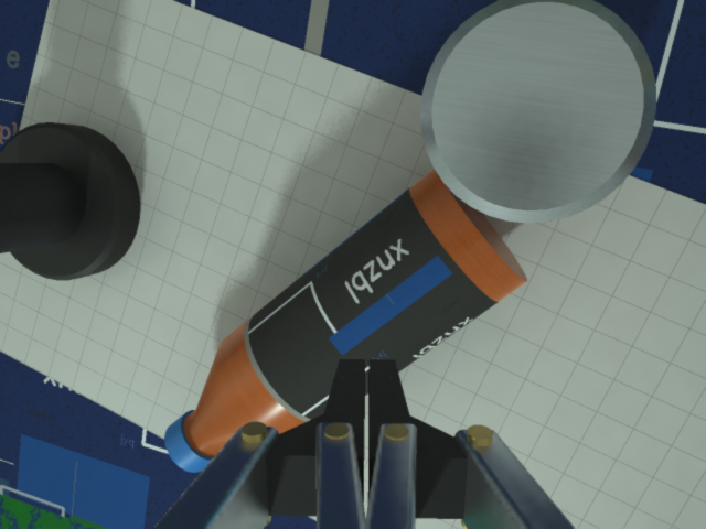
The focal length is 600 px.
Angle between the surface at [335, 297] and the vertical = 65 deg
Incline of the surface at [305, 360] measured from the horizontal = 1 deg
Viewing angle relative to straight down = 17 deg
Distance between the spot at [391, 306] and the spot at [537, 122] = 10 cm
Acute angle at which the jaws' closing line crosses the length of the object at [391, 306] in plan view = 40 deg
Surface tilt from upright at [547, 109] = 90 deg
